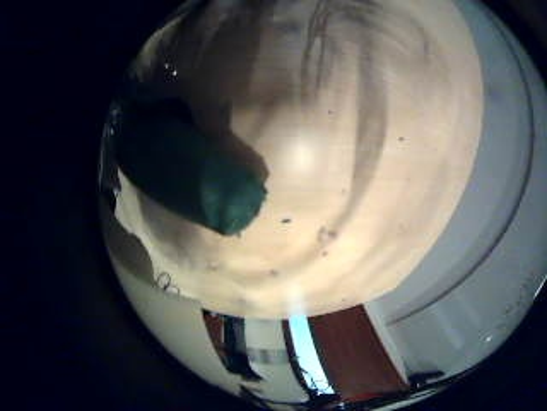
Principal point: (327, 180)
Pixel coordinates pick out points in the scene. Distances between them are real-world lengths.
How distant is point [371, 154] from point [382, 216]? Reply in plain English.

A straight line from point [382, 216] to point [371, 154] would be 48 millimeters long.

How distant is point [310, 115] from point [404, 165]? Reply in plain English.

A straight line from point [404, 165] to point [310, 115] would be 61 millimeters long.

How distant is point [435, 151] from point [339, 192]? Reply in plain English.

A straight line from point [339, 192] to point [435, 151] would be 79 millimeters long.

Depth of point [382, 216] from the viewer? Reply in plain English.

The distance from the camera to point [382, 216] is 85 millimeters.

Give me the depth of point [310, 115]. Reply in plain English.

The range from the camera to point [310, 115] is 47 millimeters.

